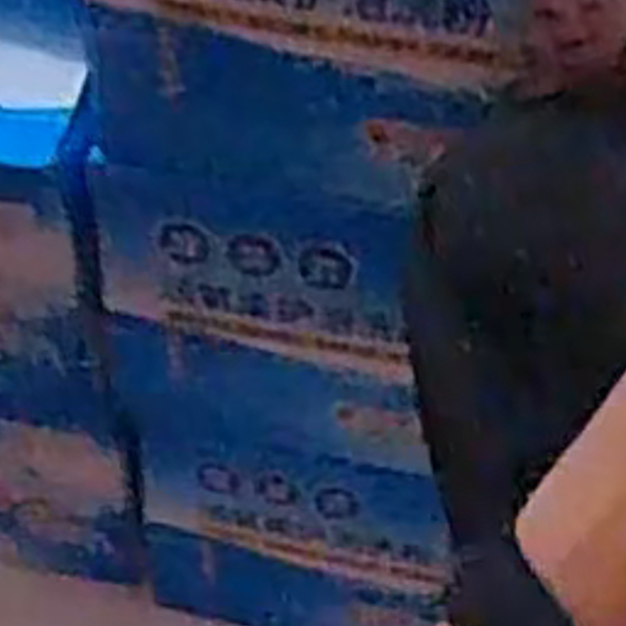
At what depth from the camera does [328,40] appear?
21.50 inches

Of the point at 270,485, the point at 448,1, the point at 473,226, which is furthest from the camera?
the point at 270,485

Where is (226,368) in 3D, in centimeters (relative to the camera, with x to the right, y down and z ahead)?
(-3.9, 2.5, 68.6)

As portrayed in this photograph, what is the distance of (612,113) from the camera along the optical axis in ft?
1.775

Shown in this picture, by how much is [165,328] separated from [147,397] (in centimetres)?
5.1

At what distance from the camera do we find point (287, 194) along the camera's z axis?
604 mm

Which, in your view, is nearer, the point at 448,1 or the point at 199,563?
the point at 448,1

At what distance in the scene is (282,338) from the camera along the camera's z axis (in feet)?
2.174

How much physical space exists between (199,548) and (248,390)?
0.140 meters

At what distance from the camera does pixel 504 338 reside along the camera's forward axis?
0.629 m

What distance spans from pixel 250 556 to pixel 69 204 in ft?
0.777

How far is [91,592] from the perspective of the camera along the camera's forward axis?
0.853 metres

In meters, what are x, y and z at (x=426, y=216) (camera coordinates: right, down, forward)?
(0.043, -0.036, 0.595)

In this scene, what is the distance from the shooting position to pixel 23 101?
65.9 cm

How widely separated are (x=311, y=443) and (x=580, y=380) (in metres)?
0.137

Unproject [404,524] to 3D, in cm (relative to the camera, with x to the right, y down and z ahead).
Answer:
(4.4, 10.2, 73.1)

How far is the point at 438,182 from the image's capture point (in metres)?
0.582

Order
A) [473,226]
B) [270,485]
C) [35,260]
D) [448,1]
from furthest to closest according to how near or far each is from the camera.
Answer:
1. [270,485]
2. [35,260]
3. [473,226]
4. [448,1]

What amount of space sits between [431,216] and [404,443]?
0.138m

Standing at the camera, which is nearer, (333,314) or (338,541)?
(333,314)

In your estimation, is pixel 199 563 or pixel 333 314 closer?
pixel 333 314

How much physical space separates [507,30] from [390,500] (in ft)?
0.880

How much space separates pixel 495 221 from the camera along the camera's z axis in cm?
58.9
